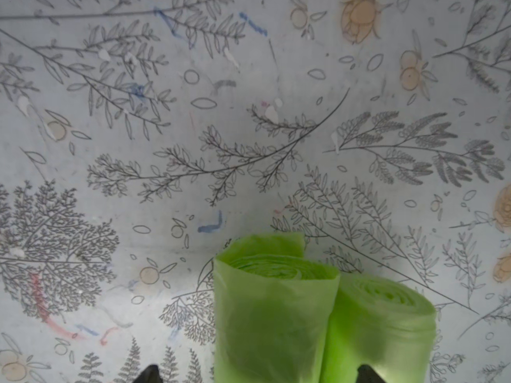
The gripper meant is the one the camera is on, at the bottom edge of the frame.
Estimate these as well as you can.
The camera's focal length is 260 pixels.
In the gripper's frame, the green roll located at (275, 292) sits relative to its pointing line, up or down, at 0.026 meters up.
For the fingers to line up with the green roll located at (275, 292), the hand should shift 0.006 meters to the right.
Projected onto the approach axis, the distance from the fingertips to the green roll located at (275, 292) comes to 0.014 meters.
